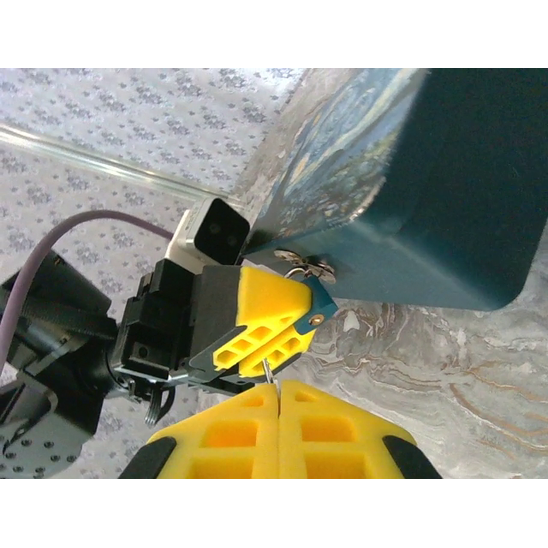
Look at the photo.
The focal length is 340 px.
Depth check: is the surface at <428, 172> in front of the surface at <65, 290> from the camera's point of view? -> yes
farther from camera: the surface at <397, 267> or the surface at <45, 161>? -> It's the surface at <45, 161>.
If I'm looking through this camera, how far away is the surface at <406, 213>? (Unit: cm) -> The camera is 10.8cm from the surface at <406, 213>.
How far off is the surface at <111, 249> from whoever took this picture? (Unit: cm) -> About 78.1cm.
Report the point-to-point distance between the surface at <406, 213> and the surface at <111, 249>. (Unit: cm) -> Estimated: 79.8cm.
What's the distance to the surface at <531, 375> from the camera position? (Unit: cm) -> It's roughly 15.1cm from the lens.
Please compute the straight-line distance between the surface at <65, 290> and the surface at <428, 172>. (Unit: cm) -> My estimate is 20.9cm.
